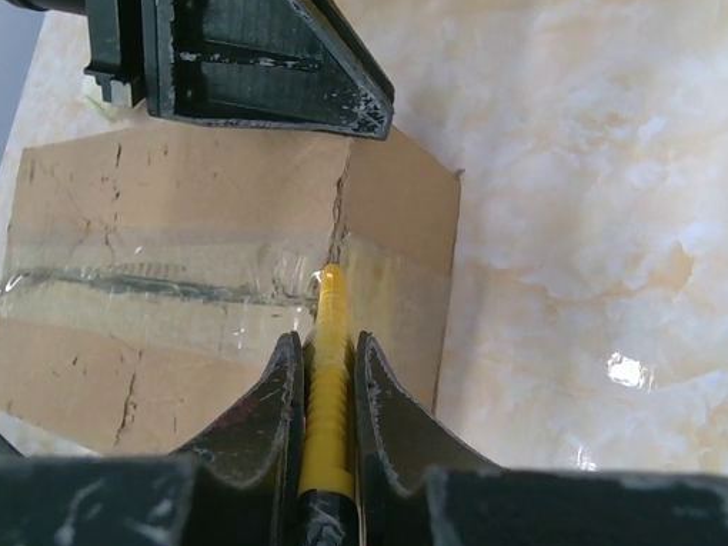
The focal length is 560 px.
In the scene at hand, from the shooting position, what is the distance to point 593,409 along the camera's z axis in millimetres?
246

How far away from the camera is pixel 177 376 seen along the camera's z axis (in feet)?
0.807

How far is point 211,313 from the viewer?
0.242m

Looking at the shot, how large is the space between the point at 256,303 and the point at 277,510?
16.1cm

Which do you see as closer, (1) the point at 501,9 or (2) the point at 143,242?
(2) the point at 143,242

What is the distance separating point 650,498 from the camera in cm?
3.3

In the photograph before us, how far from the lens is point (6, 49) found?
2.114 feet

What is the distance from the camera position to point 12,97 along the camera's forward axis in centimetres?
66.0

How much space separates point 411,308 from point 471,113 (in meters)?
0.118

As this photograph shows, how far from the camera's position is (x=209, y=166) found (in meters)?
0.258

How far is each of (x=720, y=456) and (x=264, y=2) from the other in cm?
23.6

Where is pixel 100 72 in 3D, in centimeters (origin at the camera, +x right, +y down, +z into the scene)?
(-8.4, -6.4, 17.6)

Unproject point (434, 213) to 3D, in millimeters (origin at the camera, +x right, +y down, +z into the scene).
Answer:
(34, -29, 273)

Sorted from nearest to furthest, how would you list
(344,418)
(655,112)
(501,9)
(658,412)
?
1. (344,418)
2. (658,412)
3. (655,112)
4. (501,9)

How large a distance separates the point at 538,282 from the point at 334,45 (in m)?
0.147

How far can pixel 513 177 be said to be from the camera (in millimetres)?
284

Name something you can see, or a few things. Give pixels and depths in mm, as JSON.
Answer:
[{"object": "express box", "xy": [180, 197], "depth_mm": 266}, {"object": "yellow cutter", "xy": [329, 300], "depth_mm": 160}]

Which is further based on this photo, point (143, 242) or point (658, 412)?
point (143, 242)
